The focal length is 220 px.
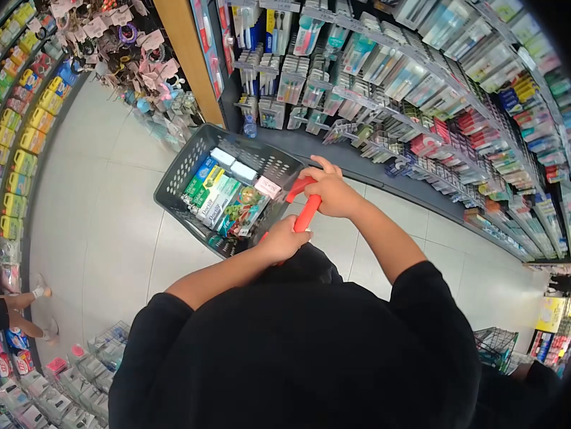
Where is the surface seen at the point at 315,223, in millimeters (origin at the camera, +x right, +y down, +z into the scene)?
(173, 50, 1238)

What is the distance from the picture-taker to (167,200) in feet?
2.686

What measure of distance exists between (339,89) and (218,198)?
25.53 inches

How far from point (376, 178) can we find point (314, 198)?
2.991 ft

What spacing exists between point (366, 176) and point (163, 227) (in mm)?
1215

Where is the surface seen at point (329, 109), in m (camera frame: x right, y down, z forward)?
(0.199, -0.453, 0.865)

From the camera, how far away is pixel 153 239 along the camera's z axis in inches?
44.37

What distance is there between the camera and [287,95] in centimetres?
81.5

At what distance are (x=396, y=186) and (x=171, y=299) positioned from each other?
1.328m

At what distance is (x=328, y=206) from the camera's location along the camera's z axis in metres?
0.414

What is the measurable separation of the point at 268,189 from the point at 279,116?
37.4cm

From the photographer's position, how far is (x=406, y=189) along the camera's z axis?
1.244 m

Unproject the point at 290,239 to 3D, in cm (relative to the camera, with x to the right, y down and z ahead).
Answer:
(1.0, 4.5, 39.0)

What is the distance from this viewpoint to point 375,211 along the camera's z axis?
0.381m

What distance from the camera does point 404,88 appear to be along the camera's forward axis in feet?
1.912

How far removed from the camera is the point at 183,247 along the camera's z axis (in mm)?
1156

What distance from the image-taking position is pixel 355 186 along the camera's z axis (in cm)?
132.2
